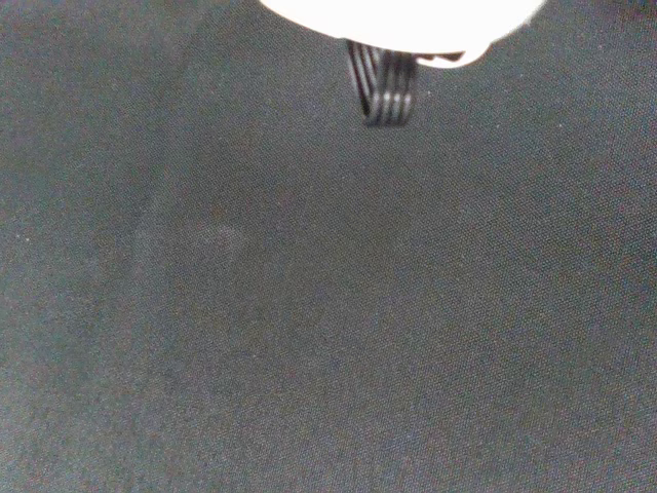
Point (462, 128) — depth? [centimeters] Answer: approximately 19.9 cm
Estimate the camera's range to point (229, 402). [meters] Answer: approximately 0.202 m
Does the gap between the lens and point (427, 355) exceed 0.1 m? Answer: yes
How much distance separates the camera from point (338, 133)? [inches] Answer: approximately 8.2 in
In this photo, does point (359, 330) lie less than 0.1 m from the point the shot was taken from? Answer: no
